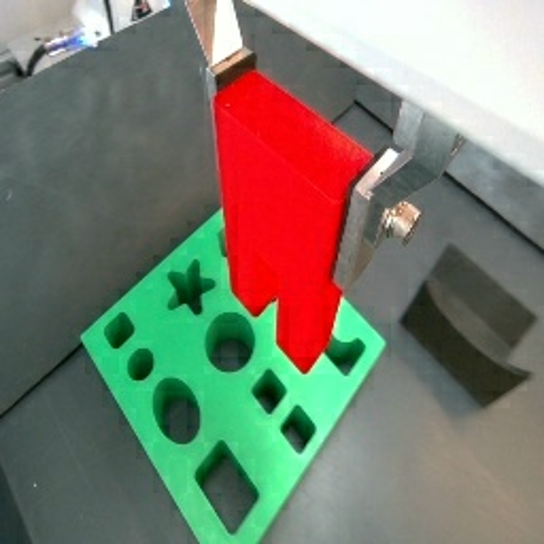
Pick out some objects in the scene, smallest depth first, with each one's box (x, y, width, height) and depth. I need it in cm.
green shape sorter board: [83, 212, 302, 332], 31.9 cm
black curved block: [402, 246, 134, 160], 43.6 cm

